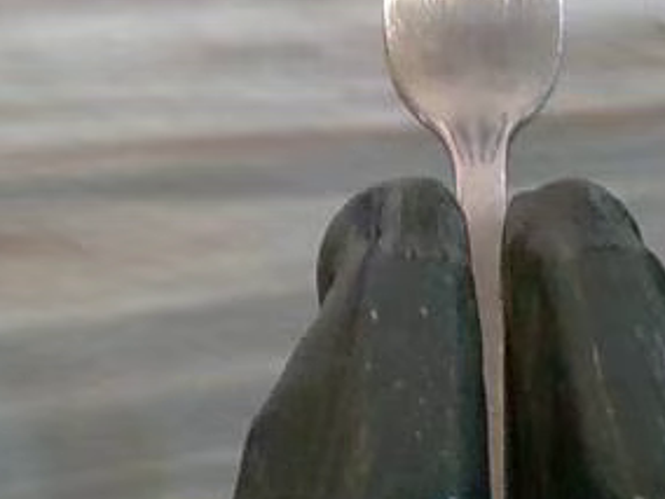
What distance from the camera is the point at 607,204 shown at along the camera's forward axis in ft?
0.293

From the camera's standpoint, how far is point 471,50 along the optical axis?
12.2 cm

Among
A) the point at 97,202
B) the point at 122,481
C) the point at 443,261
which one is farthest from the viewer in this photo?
the point at 97,202

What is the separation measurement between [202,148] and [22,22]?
0.464ft

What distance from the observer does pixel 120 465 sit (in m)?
0.202

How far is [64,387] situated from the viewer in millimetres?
221

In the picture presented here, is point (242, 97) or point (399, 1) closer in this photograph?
point (399, 1)

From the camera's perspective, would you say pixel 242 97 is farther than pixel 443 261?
Yes

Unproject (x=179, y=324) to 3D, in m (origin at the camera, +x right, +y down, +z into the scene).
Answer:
(-0.037, 0.018, 0.238)

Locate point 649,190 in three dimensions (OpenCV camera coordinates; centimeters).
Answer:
(9.7, -1.8, 28.7)

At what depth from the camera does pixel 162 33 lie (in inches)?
15.34

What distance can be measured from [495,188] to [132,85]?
0.259 m

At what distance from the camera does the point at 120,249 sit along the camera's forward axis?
10.39 inches

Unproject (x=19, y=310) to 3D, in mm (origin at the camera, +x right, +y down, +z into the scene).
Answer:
(-78, 15, 244)

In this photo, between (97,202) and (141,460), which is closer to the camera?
(141,460)

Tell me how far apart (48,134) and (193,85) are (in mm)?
57

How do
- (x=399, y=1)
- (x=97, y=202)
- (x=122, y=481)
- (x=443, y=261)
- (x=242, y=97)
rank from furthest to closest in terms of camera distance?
(x=242, y=97) > (x=97, y=202) > (x=122, y=481) > (x=399, y=1) > (x=443, y=261)

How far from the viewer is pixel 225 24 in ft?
1.301

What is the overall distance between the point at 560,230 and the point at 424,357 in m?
0.022

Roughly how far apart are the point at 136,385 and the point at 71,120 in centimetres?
13.6

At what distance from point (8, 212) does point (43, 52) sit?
0.384 ft

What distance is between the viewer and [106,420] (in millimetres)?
213

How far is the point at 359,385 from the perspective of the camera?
0.066m
